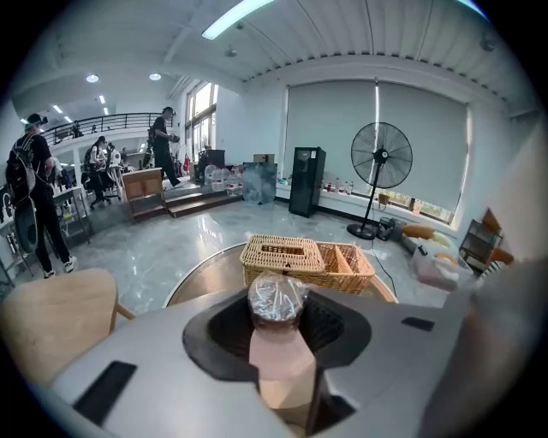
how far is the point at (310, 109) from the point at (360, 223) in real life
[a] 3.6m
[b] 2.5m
b
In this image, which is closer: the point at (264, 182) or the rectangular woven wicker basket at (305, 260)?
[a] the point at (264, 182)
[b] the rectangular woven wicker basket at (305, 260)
b
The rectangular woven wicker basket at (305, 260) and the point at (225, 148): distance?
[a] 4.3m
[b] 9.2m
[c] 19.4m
a
